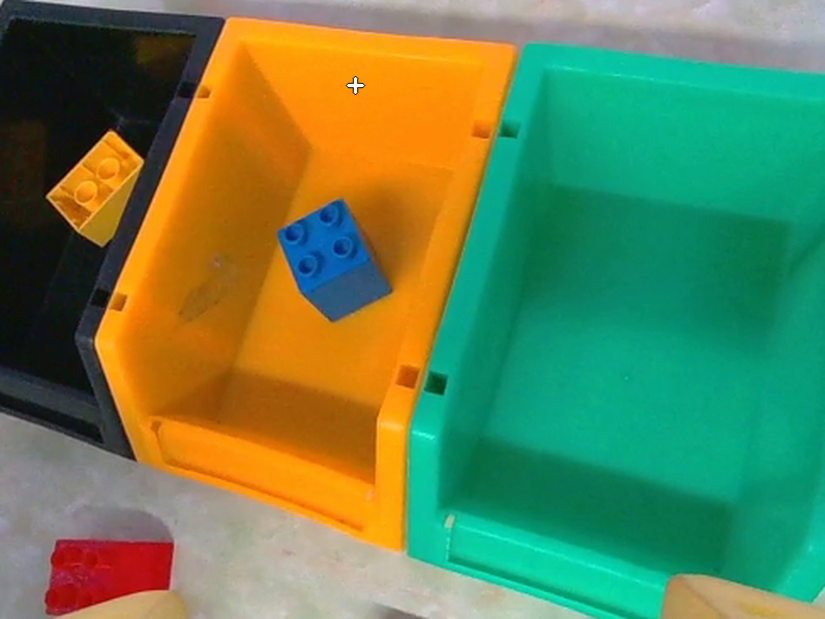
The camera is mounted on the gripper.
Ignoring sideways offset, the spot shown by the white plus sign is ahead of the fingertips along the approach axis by 21.5 cm.
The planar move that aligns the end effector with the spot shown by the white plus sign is 2.4 cm to the left and 6.0 cm up.
